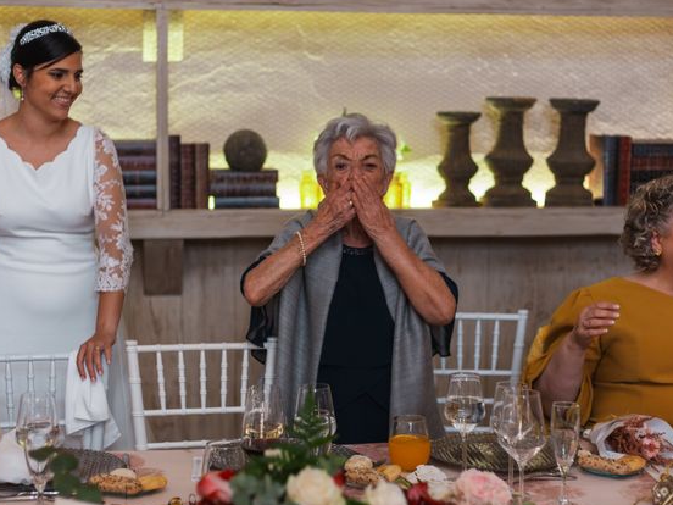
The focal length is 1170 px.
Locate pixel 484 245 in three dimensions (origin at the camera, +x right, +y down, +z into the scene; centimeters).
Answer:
(49, -2, 388)

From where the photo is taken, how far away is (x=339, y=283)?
2741 millimetres

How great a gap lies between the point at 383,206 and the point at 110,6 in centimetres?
119

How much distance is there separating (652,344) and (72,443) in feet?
4.29

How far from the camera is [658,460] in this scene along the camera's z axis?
6.69 ft

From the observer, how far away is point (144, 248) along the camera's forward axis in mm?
3554

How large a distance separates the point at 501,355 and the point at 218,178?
1.15 m

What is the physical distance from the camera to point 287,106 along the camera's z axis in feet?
12.3

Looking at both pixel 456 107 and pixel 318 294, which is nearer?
pixel 318 294

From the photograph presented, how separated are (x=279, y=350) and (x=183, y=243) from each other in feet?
3.43

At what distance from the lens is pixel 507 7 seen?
359 centimetres

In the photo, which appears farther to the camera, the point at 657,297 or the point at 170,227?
the point at 170,227

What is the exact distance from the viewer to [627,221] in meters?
2.75

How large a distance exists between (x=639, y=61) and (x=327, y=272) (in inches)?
68.7

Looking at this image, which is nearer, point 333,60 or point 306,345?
point 306,345

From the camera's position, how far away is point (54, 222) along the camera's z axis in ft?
9.44

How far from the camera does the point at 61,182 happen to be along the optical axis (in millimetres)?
2862

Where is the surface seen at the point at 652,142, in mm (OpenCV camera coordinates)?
(1032, -360, 3816)

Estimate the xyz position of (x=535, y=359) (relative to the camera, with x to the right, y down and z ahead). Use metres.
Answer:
(0.46, 0.24, 2.67)

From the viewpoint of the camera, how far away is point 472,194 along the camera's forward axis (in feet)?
12.3

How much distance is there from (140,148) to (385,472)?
1.89 metres
